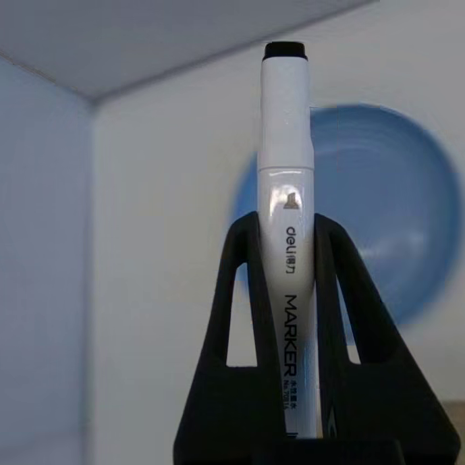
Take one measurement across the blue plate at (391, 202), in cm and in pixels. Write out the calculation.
True span ≈ 17.6 cm
Opposite edges: (327, 108), (447, 274)
Span in the image = √((447 − 327)² + (274 − 108)²) = 205 px
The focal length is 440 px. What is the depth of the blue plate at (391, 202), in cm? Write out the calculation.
Distance = focal length × true span ÷ span in the image = 440 × 17.6 ÷ 205 = 37.8 cm
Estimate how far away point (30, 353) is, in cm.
44.9
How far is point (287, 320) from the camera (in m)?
0.113
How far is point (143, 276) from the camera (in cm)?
49.0
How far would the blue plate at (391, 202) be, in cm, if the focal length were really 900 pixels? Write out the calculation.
Distance = focal length × true span ÷ span in the image = 900 × 17.6 ÷ 205 = 77.3 cm
